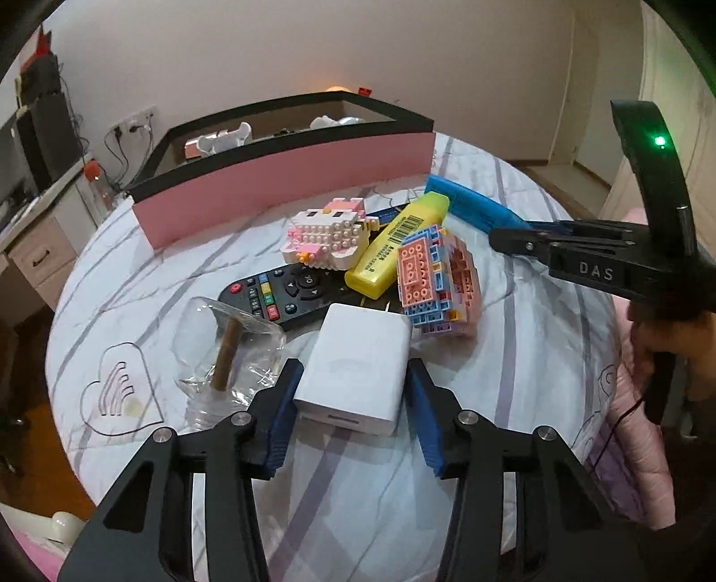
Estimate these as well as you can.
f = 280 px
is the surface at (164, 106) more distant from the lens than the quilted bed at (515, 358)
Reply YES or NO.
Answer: YES
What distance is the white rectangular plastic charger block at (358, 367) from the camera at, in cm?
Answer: 10.2 cm
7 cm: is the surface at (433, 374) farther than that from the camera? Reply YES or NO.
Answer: YES
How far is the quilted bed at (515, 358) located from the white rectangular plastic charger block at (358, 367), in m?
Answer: 0.085 m
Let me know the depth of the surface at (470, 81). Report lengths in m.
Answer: 1.328 m
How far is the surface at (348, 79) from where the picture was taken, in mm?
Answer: 1100 mm
